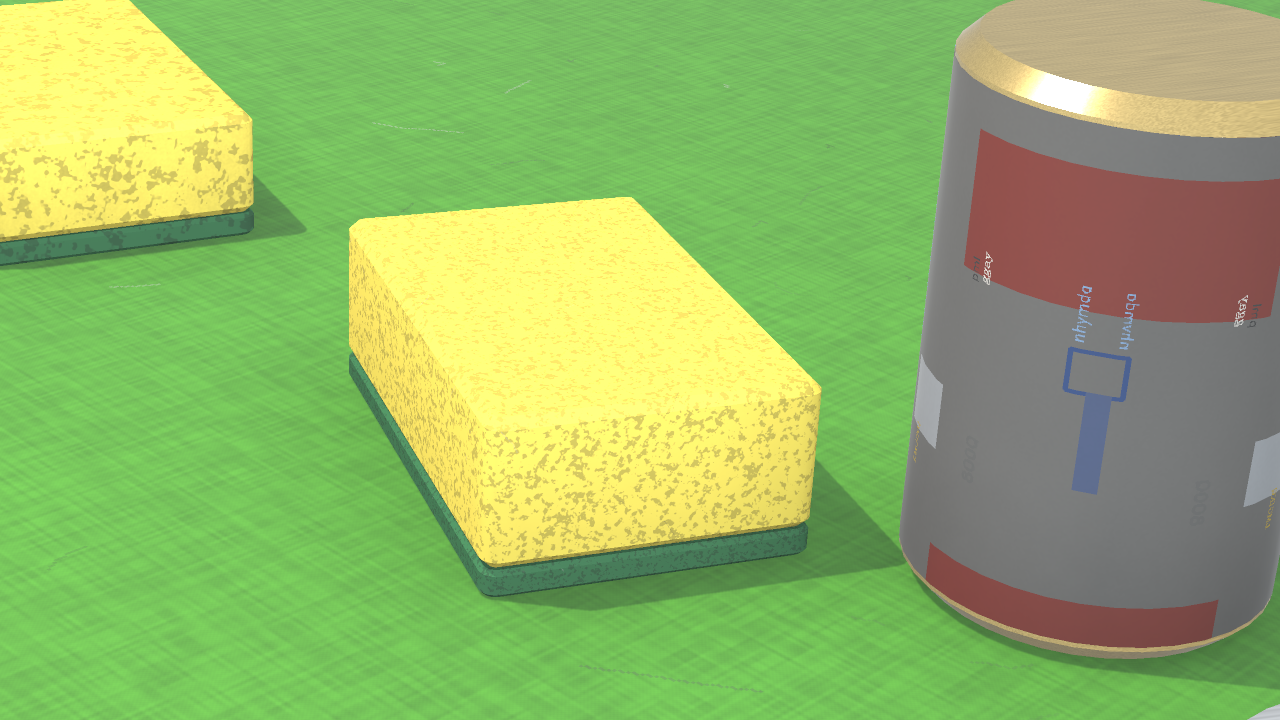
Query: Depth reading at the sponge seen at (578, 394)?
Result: around 17.4 in
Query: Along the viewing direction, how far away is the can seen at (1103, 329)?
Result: around 16.1 in
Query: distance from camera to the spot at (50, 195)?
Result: around 22.7 in
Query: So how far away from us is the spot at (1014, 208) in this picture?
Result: around 16.2 in
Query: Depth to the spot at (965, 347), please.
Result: around 16.9 in
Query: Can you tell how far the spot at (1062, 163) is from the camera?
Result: around 15.8 in
